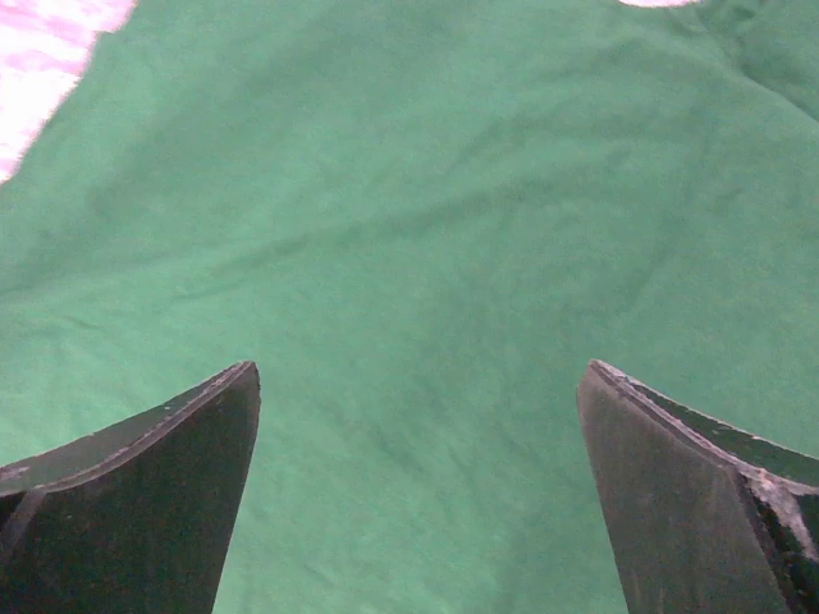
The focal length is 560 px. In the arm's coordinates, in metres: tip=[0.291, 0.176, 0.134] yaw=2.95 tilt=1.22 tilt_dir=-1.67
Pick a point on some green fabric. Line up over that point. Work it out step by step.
Green fabric: pixel (416, 201)
Where the gripper would land: (483, 422)
Error right in the image: about -0.032 m
Error up in the image: about 0.121 m
Image right, in the arm's axes = (cos(yaw), sin(yaw)) = (cos(2.95), sin(2.95)) = (-0.982, 0.190)
Image up, in the arm's axes = (-sin(yaw), cos(yaw)) = (-0.190, -0.982)
Move = error right * image right + error up * image up = -0.032 * (-0.982, 0.190) + 0.121 * (-0.190, -0.982) = (0.008, -0.125) m
Target = tip + move = (0.291, 0.176) + (0.008, -0.125) = (0.299, 0.051) m
Distance to move = sqrt(0.008^2 + (-0.125)^2) = 0.125 m
Already lined up (within 0.02 m)? 0.125 >= 0.02, so no
